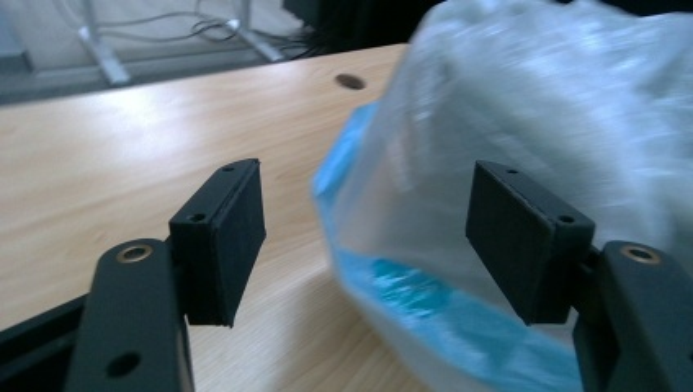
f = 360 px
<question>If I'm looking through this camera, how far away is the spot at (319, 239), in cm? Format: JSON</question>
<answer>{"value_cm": 31.5}</answer>
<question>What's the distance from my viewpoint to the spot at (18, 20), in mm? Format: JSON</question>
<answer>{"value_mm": 1570}</answer>
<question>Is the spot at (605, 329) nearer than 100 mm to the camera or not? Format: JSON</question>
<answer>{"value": true}</answer>
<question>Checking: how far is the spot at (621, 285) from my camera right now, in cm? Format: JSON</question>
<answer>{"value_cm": 6.1}</answer>
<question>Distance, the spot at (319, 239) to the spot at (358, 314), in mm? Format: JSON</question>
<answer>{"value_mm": 76}</answer>
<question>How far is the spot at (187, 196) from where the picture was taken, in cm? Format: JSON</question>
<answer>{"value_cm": 31.5}</answer>
